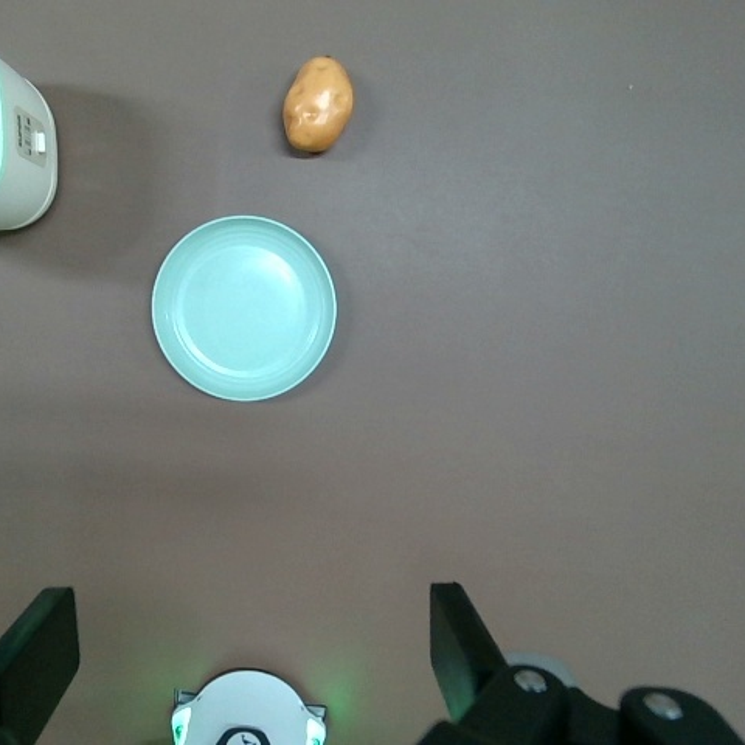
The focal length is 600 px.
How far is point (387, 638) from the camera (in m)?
0.71
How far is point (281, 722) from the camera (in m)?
0.68
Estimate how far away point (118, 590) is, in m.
0.71
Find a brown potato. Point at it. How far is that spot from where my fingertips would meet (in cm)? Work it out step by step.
Where the fingertips would meet: pixel (259, 579), depth ≈ 15.5 cm
Brown potato: pixel (318, 97), depth ≈ 58.1 cm
Ahead = object depth − fingertip depth = 58.1 − 15.5 = 42.6 cm
Right of the fingertips ≈ 3.1 cm
Down from the fingertips ≈ -32.4 cm
Distance = √(ahead² + right² + down²) = √(42.6² + 3.1² + (-32.4)²) = 53.6 cm
